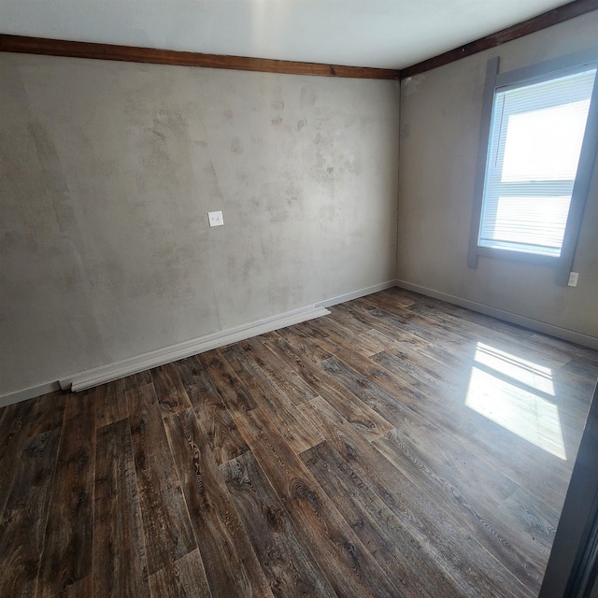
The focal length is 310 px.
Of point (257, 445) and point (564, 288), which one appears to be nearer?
point (257, 445)

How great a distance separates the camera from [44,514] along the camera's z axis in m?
1.52

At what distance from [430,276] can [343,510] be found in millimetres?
2956

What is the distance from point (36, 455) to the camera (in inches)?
73.7

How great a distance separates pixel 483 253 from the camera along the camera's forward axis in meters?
3.08

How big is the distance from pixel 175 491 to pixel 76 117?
2.50 m

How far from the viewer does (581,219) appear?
2.37 m

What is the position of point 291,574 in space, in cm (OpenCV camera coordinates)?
(-3, 109, 122)

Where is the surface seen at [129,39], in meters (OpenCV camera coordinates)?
(-1.15, -1.76, 2.09)

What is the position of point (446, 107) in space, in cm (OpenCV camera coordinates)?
(147, -191, 308)

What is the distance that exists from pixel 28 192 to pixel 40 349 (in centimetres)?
116

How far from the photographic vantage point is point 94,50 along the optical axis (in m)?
2.09

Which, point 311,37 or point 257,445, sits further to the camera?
point 311,37

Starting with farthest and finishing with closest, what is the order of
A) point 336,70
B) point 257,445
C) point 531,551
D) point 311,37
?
1. point 336,70
2. point 311,37
3. point 257,445
4. point 531,551

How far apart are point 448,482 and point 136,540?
1.49 metres

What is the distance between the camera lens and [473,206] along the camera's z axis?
3066 mm

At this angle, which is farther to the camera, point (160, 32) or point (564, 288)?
point (564, 288)

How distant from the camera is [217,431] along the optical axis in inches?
77.0

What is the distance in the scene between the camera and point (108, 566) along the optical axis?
1.28m

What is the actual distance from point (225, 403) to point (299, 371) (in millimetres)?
632

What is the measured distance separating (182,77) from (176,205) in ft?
3.19

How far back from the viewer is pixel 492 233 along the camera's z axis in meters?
2.99

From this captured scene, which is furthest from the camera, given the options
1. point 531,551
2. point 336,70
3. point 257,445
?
point 336,70
